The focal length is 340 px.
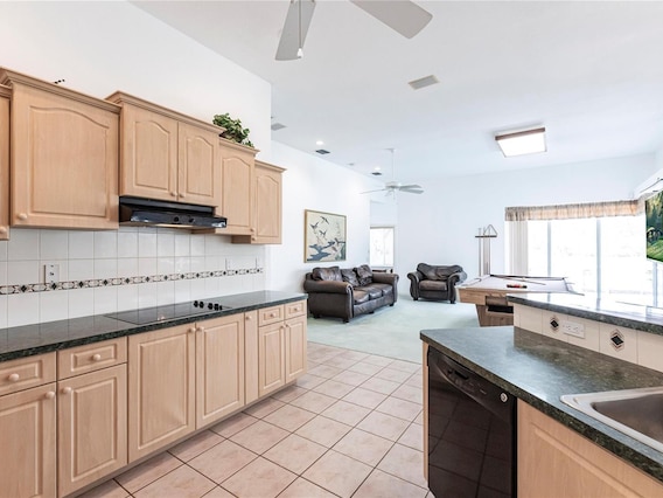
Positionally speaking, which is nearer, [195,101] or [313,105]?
[195,101]

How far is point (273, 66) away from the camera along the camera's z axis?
10.8 feet

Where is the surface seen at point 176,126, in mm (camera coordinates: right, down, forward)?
(-1107, -870, 2383)

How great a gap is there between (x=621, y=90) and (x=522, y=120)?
1058 millimetres

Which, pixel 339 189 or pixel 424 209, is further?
pixel 424 209

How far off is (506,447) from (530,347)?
557 mm

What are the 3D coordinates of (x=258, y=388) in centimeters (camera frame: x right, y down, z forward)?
(-60, 115, 277)

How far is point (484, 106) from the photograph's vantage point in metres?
4.32

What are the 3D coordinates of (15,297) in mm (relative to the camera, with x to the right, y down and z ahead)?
(-1811, 278, 1871)

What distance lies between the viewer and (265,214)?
3338 mm

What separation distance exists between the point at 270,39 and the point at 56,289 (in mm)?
2486

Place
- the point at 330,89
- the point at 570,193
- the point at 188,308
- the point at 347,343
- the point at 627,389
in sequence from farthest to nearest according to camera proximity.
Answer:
the point at 570,193 → the point at 347,343 → the point at 330,89 → the point at 188,308 → the point at 627,389

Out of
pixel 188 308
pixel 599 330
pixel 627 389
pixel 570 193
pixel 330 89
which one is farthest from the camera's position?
pixel 570 193

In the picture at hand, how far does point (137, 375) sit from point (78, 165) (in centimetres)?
127

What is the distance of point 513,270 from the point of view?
788 cm

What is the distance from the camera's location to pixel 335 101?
13.5ft

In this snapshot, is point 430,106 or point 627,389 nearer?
point 627,389

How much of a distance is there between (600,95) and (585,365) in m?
4.01

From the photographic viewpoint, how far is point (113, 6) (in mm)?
2354

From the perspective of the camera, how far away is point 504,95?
399 cm

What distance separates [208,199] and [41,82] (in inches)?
46.1

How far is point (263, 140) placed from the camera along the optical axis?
3.60 metres

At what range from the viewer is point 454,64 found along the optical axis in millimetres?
3328
